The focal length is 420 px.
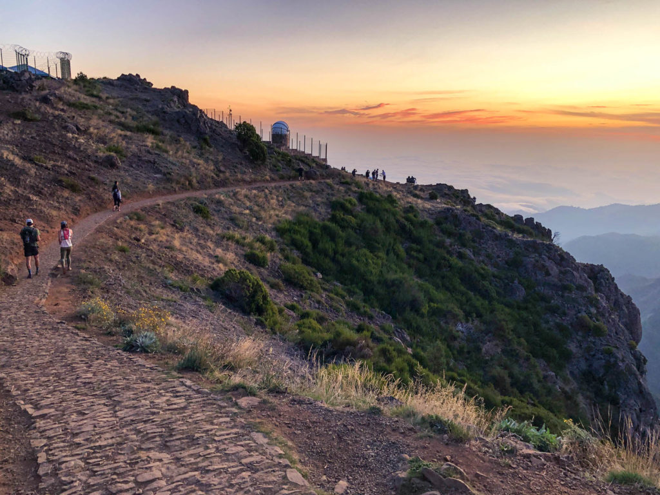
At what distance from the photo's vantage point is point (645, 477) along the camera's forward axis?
4.91 meters

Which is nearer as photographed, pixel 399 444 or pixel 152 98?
pixel 399 444

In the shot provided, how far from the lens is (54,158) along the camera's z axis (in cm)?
2319

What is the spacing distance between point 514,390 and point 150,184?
23.4m

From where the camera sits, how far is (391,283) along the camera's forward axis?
986 inches

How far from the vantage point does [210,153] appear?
116ft

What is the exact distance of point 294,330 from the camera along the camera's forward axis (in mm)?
15195

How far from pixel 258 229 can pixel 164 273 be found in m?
10.2

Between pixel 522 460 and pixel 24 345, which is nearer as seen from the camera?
pixel 522 460

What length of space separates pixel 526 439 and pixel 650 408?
25.9m

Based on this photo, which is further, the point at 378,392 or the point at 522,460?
the point at 378,392

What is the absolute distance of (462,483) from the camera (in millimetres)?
4422

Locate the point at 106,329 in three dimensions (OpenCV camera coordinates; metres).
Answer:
(-4.80, 1.75, 9.09)

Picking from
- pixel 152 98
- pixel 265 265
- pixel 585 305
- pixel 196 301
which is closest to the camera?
pixel 196 301

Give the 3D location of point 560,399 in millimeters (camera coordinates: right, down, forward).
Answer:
(11828, 7792, 21750)

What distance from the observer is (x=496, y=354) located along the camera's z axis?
2302cm

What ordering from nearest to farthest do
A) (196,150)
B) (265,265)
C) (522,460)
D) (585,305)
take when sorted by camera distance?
1. (522,460)
2. (265,265)
3. (585,305)
4. (196,150)

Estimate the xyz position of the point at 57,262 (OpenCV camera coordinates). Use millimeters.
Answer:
(-8812, 469, 13711)

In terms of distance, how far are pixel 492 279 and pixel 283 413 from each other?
26062 mm

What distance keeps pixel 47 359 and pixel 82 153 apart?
21.8 metres

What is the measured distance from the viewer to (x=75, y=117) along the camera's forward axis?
2978cm

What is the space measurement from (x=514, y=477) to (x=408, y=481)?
1.32 m

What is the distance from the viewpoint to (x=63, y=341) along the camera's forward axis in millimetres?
8047
